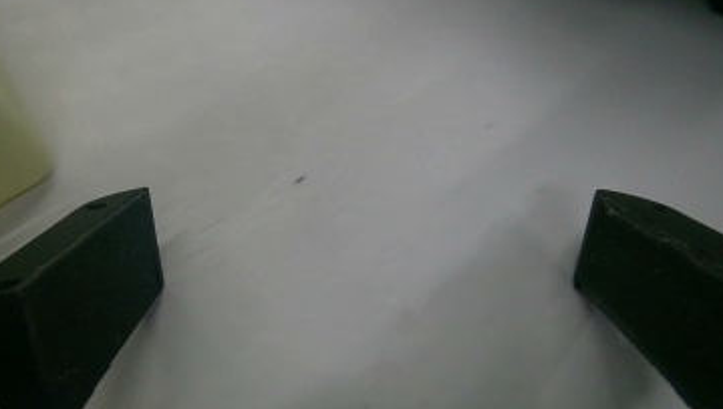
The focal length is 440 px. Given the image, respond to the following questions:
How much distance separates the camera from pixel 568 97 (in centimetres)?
12.3

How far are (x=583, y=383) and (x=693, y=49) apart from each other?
0.351ft

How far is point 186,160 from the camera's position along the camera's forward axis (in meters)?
0.109

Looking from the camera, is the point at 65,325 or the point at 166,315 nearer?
the point at 65,325

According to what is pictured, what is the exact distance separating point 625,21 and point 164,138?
0.457 feet

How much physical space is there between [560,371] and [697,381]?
33 millimetres

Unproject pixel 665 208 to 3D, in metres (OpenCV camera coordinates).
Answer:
(0.050, 0.001, 0.075)

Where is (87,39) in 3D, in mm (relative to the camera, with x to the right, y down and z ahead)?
(-79, -48, 124)

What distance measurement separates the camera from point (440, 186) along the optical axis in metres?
0.109

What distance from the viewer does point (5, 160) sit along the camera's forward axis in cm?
9.1

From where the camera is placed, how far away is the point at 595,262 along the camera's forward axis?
0.265 feet

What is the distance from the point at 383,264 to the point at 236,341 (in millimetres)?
36

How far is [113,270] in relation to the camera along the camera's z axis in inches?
2.78

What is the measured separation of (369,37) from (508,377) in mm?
97

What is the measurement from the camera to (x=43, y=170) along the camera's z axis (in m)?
0.101

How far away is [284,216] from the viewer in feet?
0.339

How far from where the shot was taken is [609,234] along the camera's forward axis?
76 mm

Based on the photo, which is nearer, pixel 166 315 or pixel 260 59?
pixel 166 315

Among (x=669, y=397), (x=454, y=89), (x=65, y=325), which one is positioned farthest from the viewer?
(x=454, y=89)

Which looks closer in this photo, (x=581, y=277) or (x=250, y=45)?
(x=581, y=277)

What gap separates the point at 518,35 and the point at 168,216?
4.36 inches

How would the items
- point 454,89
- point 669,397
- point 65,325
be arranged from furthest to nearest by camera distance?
1. point 454,89
2. point 669,397
3. point 65,325

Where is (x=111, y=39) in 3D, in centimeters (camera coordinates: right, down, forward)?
(-7.2, -4.8, 12.4)
